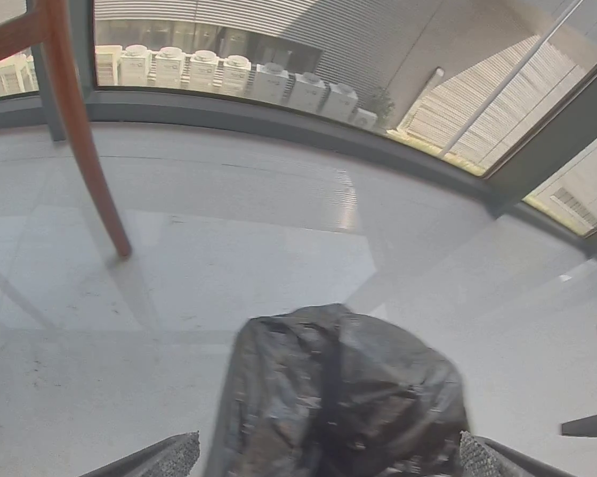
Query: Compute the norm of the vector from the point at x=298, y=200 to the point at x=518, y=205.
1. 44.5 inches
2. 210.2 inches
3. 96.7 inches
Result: 1. 44.5 inches
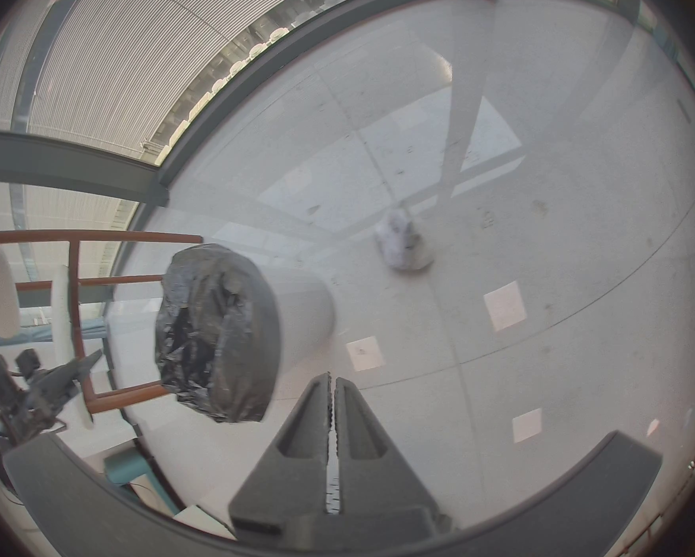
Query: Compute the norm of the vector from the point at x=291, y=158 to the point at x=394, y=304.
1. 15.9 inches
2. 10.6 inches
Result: 1. 15.9 inches
